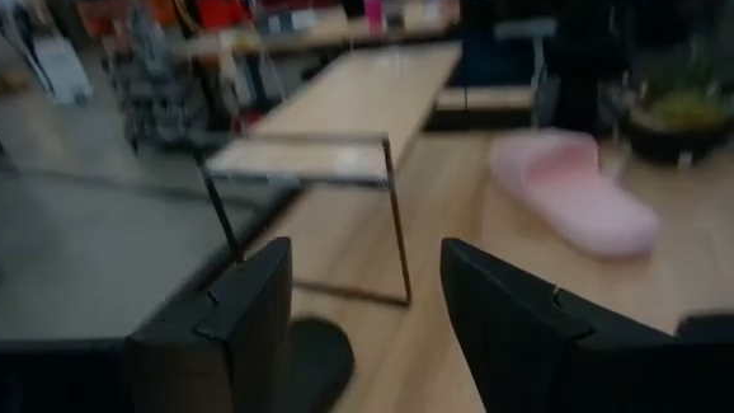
Q1. Longest visible extent of the pale pink slide? A rough figure will do. Spell it out.
A1. twenty-one centimetres

Q2. Report the depth value at the pale pink slide. A rough figure will do. Spell it out.
A2. fifty centimetres

